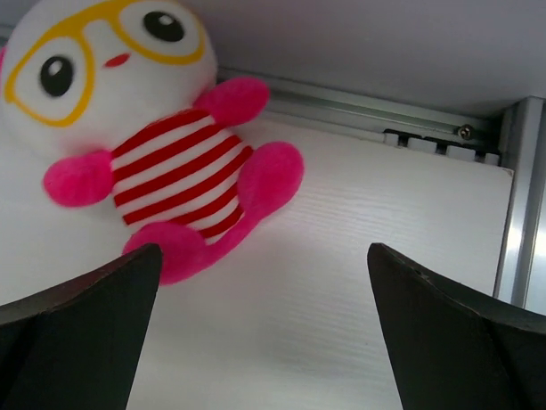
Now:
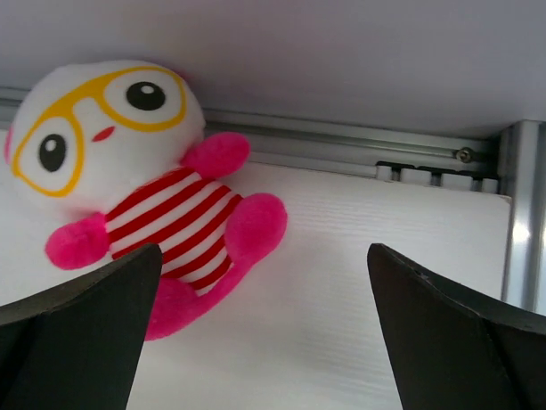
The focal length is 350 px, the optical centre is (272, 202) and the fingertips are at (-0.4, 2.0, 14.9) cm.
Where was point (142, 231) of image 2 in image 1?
[151, 171]
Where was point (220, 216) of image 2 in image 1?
[233, 164]
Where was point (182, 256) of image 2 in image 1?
[192, 201]
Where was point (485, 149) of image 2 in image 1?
[485, 128]
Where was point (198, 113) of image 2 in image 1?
[212, 58]
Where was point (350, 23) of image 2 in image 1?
out of view
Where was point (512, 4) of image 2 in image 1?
out of view
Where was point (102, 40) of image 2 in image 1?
out of view
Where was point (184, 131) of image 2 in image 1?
[200, 71]
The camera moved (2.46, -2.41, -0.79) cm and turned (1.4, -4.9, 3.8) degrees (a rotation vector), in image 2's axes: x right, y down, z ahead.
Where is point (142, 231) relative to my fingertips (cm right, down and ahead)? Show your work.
In image 1: (151, 171)
Lens distortion: small
Without the rotation = (151, 171) rotated by (-1.4, 4.9, -3.8) degrees = (182, 187)
Shift in y = 187 - 231 = -44 px
Pixels from centre = 187 - 202 = -15 px
Depth = (focal length * move down - pixels from centre * move ahead) / shift = (350 * (-2.41) - (-15) * (-0.79)) / (-44) = (-843.5 - 11.85) / (-44) = -855.35 / (-44) = 19.4 cm
Right of the camera = (x - centre x) * depth / focal length = (142 - 272) * 19.4 / 350 = -7.2 cm
Down from the camera = (y - centre y) * depth / focal length = (231 - 202) * 19.4 / 350 = 1.6 cm
Offset = (right, down, depth) - fingertips = (-7.2, 1.6, 19.4) - (-0.4, 2.0, 14.9) = (-6.8, -0.4, 4.5) cm
Between the fingers? no
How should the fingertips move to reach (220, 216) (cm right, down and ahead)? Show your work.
In image 1: (233, 164)
Lens distortion: small
Without the rotation = (233, 164) rotated by (-1.4, 4.9, -3.8) degrees = (261, 174)
Shift in y = 174 - 216 = -42 px
Pixels from centre = 174 - 202 = -28 px
Depth = (focal length * move down - pixels from centre * move ahead) / shift = (350 * (-2.41) - (-28) * (-0.79)) / (-42) = (-843.5 - 22.12) / (-42) = -865.62 / (-42) = 20.6 cm
Right of the camera = (x - centre x) * depth / focal length = (220 - 272) * 20.6 / 350 = -3.1 cm
Down from the camera = (y - centre y) * depth / focal length = (216 - 202) * 20.6 / 350 = 0.8 cm
Offset = (right, down, depth) - fingertips = (-3.1, 0.8, 20.6) - (-0.4, 2.0, 14.9) = (-2.7, -1.2, 5.7) cm
Between the fingers? no
